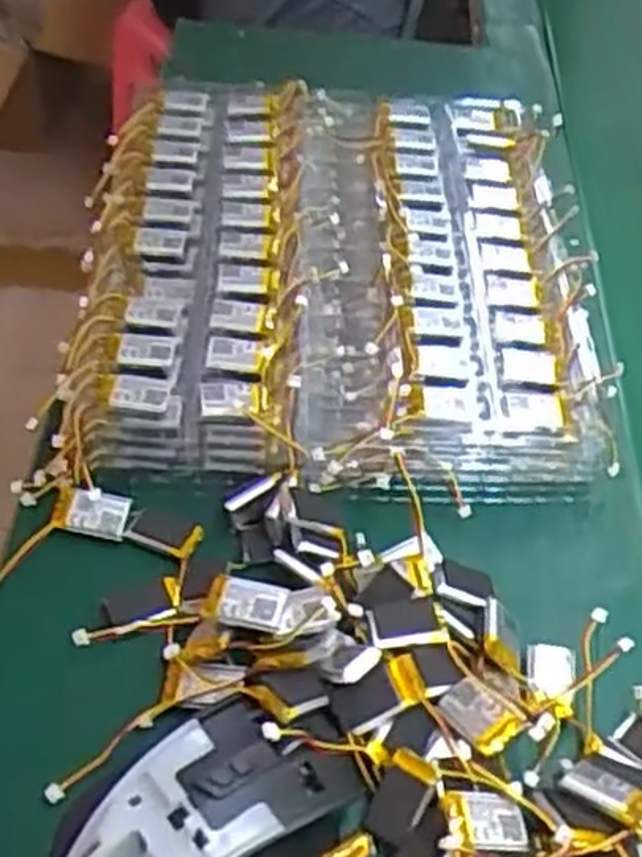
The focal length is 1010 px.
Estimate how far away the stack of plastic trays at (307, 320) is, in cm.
57.4
